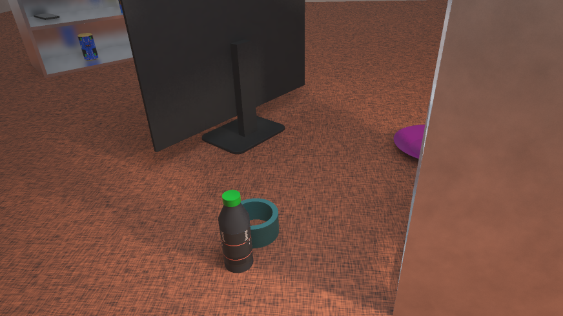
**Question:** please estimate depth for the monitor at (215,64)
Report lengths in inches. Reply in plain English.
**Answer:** I'd estimate 38.6 in.

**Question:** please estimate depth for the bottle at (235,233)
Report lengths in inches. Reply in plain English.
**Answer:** I'd estimate 24.7 in.

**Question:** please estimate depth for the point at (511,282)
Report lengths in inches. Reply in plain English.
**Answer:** I'd estimate 19.0 in.

